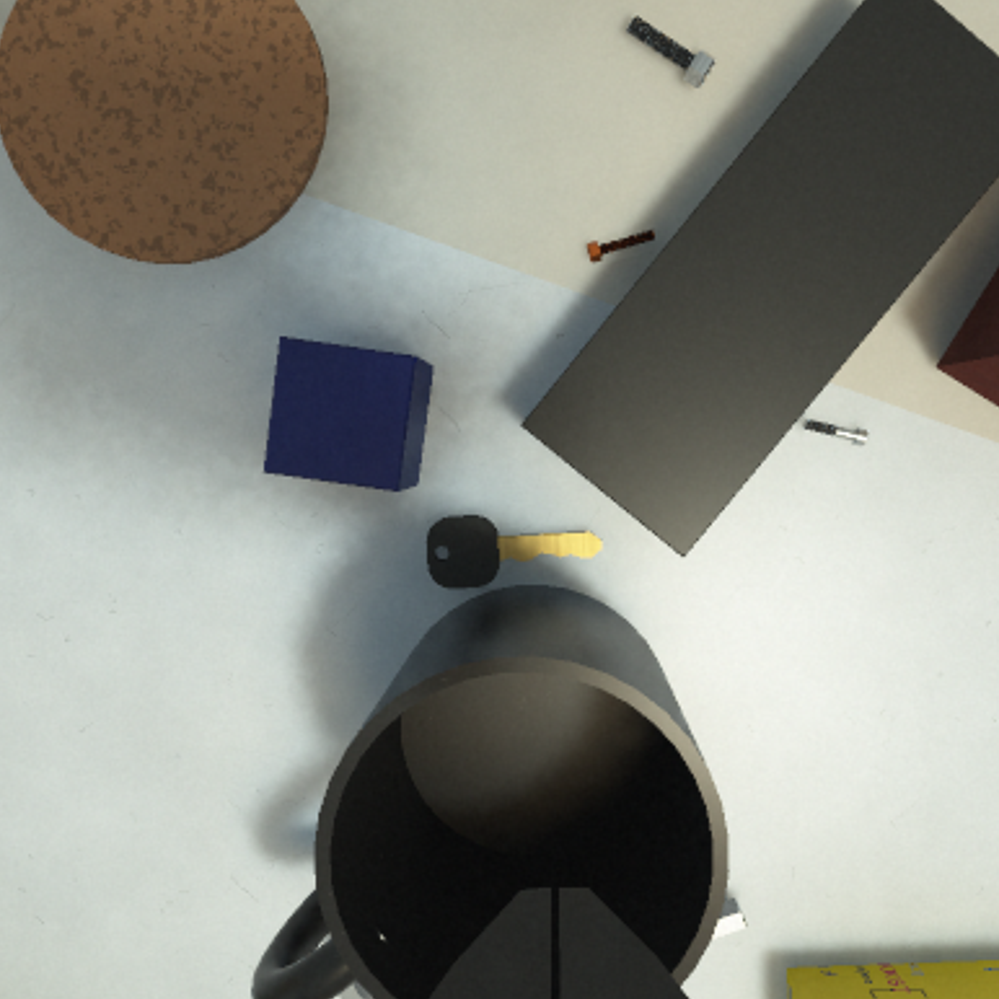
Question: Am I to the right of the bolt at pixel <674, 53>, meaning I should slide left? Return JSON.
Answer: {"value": false}

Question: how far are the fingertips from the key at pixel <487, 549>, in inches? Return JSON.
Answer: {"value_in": 5.5}

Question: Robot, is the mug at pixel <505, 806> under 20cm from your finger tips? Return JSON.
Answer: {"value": true}

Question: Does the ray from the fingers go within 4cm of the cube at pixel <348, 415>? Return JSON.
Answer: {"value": false}

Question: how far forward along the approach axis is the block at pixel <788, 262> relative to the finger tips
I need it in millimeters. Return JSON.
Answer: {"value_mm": 107}

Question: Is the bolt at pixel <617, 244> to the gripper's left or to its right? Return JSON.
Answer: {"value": "right"}

